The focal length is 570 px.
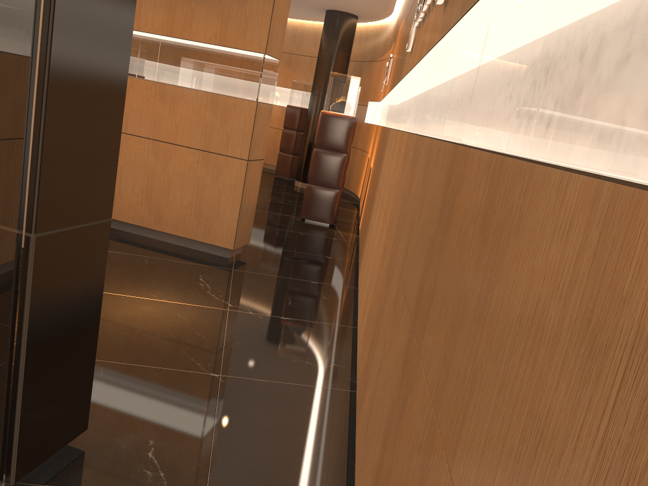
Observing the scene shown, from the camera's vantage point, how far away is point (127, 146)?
17.5ft

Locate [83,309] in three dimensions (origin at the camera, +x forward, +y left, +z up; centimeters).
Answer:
(209, 88, -24)

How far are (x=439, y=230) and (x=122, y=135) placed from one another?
452 cm

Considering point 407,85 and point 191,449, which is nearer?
point 191,449

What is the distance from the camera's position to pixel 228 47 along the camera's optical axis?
4.96m

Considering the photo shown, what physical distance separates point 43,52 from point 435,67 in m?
1.49

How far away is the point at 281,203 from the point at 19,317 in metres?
7.16

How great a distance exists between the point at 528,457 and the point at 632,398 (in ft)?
0.70

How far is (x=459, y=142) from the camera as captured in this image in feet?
4.88

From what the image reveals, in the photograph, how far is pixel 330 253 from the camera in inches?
249

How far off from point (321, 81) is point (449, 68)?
910 cm

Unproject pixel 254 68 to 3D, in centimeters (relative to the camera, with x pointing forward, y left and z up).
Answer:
(493, 60, 150)

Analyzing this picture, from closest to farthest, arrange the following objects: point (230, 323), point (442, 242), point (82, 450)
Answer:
point (442, 242)
point (82, 450)
point (230, 323)

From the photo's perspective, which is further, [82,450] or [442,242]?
[82,450]

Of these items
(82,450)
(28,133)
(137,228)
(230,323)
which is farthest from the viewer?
(137,228)

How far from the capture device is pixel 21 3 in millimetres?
1508

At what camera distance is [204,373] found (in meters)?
3.09

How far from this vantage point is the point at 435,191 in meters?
1.70

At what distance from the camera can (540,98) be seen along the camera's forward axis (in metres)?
0.88

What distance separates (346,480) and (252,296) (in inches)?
86.6

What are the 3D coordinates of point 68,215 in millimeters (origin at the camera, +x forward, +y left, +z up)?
(1882, 839, 89)

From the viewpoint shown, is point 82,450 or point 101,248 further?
point 82,450

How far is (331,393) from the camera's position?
10.3ft
